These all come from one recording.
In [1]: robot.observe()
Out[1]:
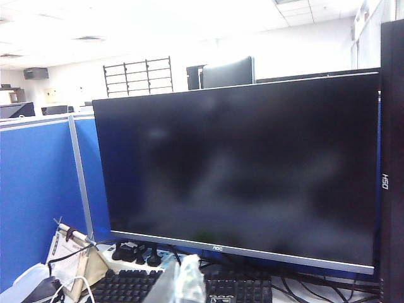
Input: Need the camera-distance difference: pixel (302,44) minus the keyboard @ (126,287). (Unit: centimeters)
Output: 523 centimeters farther.
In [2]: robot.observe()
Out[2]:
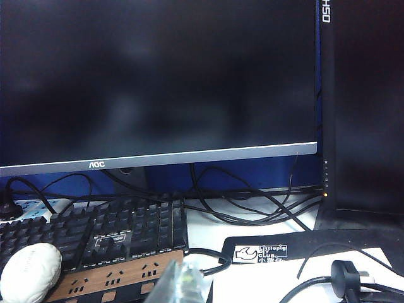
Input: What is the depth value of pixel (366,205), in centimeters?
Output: 41 centimeters or so.
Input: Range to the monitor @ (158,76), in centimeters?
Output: 37 centimeters or so.
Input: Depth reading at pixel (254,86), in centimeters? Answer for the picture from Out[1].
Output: Close to 56 centimeters.
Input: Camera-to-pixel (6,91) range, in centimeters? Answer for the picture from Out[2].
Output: It's roughly 40 centimeters from the lens.
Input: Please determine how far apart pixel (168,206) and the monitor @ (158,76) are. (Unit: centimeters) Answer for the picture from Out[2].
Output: Best guess: 20 centimeters.
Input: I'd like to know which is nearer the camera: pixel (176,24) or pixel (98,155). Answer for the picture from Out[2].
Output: Pixel (176,24).
